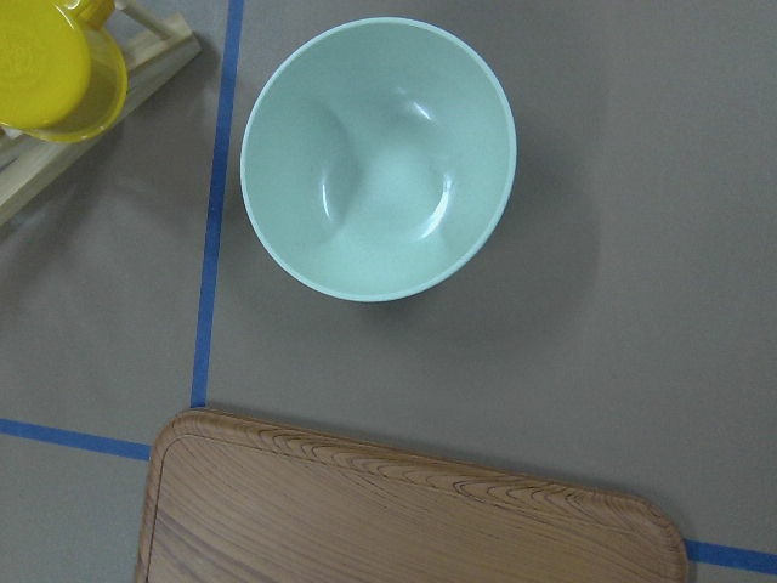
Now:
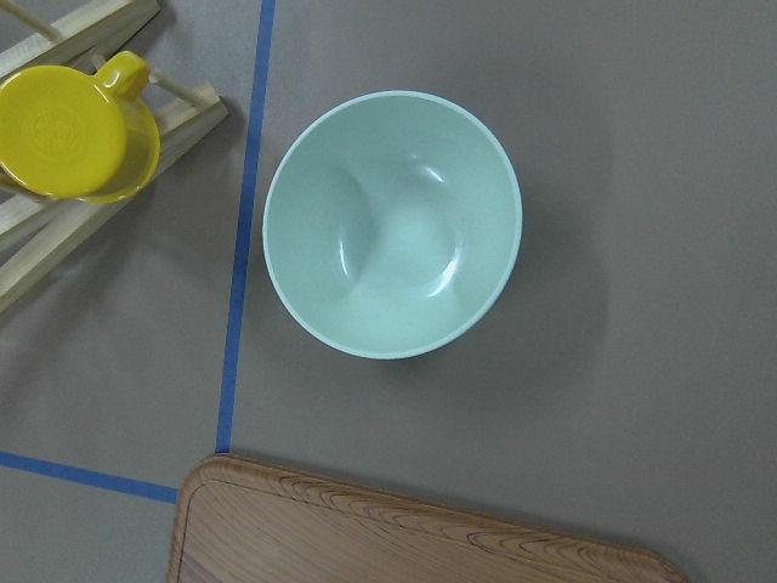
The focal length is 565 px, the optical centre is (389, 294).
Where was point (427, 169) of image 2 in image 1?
[415, 106]
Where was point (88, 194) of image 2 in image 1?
[48, 129]
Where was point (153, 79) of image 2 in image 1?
[119, 5]
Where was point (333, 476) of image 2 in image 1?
[314, 428]
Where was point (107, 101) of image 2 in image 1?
[70, 24]
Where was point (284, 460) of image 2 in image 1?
[263, 413]
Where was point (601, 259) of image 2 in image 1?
[593, 202]
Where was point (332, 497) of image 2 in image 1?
[313, 449]
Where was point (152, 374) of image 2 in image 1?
[122, 327]
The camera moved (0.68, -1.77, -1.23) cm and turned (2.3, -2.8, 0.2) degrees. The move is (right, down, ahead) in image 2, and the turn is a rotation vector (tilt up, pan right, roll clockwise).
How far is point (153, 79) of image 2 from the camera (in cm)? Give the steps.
Same point in image 1: (119, 5)
Lens distortion: small
Without the rotation = (119, 5) rotated by (-2.3, 2.8, -0.2) degrees = (156, 40)
Shift in y = 40 − 79 = -39 px
Pixels from centre = 40 − 294 = -254 px
Depth = (focal length × move down − pixels from centre × move ahead) / shift = (565 × (-1.77) − (-254) × (-1.23)) / (-39) = (-1000.05 − 312.42) / (-39) = -1312.47 / (-39) = 33.7 cm
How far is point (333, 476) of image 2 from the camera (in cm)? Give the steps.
Same point in image 1: (314, 428)
Lens distortion: small
Without the rotation = (314, 428) rotated by (-2.3, 2.8, -0.2) degrees = (342, 452)
Shift in y = 452 − 476 = -24 px
Pixels from centre = 452 − 294 = 158 px
Depth = (focal length × move down − pixels from centre × move ahead) / shift = (565 × (-1.77) − 158 × (-1.23)) / (-24) = (-1000.05 − (-194.34)) / (-24) = -805.71 / (-24) = 33.6 cm
